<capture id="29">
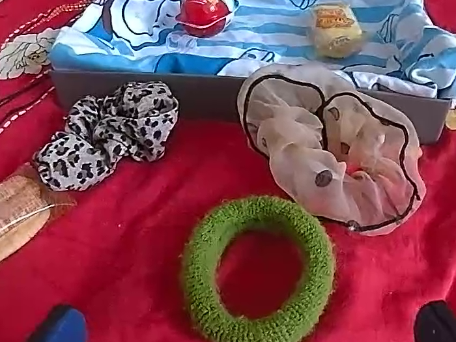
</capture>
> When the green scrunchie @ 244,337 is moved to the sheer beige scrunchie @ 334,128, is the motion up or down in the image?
up
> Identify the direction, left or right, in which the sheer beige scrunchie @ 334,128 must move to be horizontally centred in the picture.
left
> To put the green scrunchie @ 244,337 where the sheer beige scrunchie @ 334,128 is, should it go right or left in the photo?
right
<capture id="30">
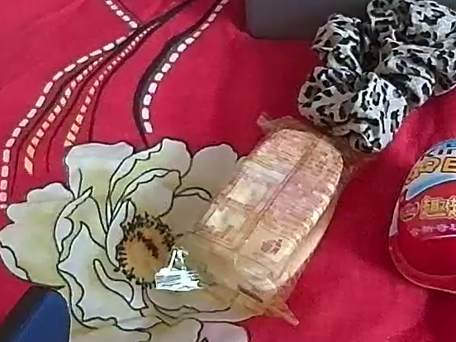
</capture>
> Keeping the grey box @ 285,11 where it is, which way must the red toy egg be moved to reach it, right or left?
left
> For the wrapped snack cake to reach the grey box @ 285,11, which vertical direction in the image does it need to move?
up
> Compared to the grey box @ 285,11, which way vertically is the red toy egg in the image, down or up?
down
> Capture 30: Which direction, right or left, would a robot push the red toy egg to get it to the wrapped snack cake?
left
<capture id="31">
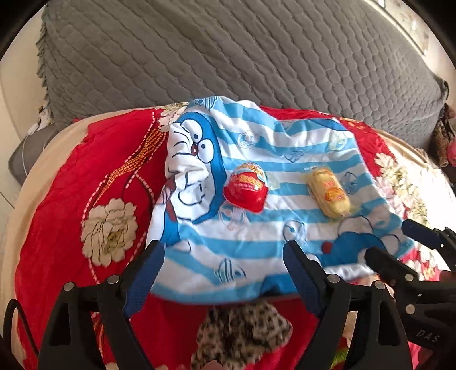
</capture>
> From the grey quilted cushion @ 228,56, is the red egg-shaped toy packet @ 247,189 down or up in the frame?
down
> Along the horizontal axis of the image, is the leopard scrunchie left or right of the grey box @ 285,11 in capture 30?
right
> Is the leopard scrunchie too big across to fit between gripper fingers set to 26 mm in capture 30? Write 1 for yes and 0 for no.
1
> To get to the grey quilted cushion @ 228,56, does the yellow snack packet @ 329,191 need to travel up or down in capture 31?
up
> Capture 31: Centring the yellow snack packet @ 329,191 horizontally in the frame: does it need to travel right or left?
left
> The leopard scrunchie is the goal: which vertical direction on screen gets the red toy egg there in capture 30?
up
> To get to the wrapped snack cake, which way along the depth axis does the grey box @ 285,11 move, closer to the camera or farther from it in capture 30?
closer
